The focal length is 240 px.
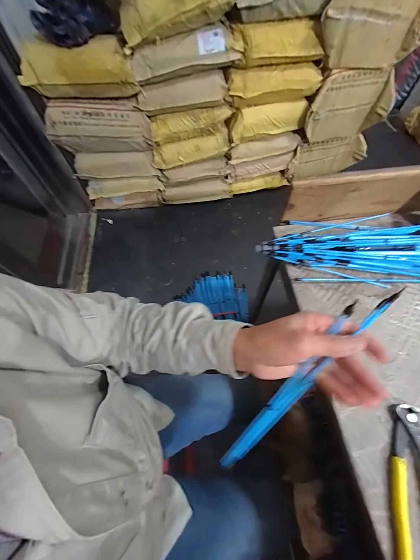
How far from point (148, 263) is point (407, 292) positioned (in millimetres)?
1187

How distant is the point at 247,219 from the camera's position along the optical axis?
1.47 metres

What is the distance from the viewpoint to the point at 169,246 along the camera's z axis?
138.8 cm

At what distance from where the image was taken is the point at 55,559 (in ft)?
0.47

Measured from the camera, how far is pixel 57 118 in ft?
3.37

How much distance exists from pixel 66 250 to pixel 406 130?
246.1 cm

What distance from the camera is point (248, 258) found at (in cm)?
127.4

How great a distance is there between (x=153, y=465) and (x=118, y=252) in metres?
1.17

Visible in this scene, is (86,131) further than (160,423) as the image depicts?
Yes

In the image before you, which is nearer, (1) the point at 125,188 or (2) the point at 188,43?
(2) the point at 188,43

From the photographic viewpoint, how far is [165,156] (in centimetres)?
127.4

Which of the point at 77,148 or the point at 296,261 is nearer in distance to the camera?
the point at 296,261

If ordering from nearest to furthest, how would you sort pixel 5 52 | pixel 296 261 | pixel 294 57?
1. pixel 296 261
2. pixel 5 52
3. pixel 294 57

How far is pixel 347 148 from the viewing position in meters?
1.41

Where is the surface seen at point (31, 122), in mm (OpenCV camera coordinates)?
(-742, -654, 999)

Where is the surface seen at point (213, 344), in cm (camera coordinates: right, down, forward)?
(0.4, 7.3, 26.9)

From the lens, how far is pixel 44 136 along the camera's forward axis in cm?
105.6

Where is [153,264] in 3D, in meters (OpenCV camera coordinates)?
(-0.318, -0.089, 1.363)

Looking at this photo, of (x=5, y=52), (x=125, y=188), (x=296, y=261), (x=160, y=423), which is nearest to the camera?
(x=296, y=261)

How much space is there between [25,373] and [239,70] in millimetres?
1280

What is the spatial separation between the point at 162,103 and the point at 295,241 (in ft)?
3.64

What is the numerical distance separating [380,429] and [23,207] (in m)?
2.15

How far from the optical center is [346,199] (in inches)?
17.23
